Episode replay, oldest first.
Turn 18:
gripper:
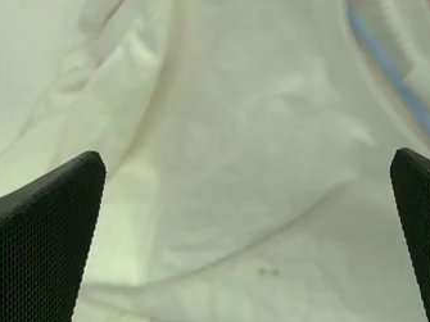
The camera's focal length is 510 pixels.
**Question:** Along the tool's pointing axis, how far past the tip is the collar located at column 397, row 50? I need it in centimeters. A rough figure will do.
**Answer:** 10cm

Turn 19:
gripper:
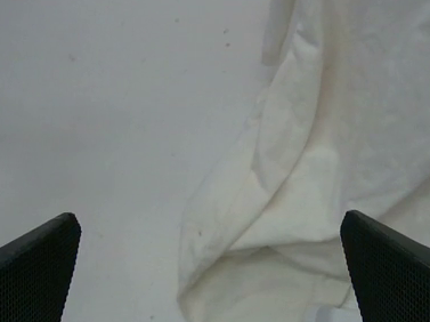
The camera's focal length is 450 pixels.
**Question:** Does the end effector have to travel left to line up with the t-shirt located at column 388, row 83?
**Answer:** no

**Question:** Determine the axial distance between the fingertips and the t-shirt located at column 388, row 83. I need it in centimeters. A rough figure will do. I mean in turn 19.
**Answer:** 19cm

